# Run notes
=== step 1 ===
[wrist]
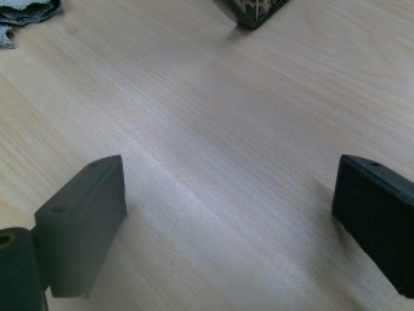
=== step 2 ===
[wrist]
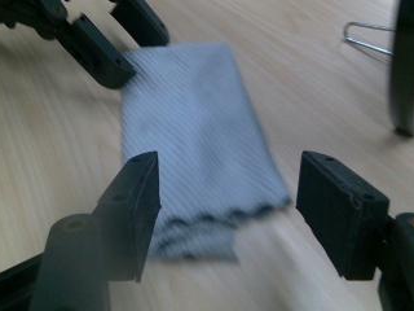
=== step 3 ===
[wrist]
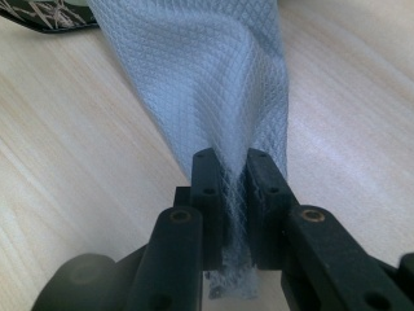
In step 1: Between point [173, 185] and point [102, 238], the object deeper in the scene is point [173, 185].
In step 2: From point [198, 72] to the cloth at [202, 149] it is 0.06 m.
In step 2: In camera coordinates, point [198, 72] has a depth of 0.18 m.
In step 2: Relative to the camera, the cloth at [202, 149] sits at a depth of 0.15 m.
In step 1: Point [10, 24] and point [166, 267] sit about 0.16 m from each other.
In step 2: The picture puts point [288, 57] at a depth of 0.20 m.
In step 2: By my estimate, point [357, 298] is 0.11 m from the camera.
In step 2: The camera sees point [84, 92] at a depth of 0.18 m.
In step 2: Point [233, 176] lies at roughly 0.14 m from the camera.
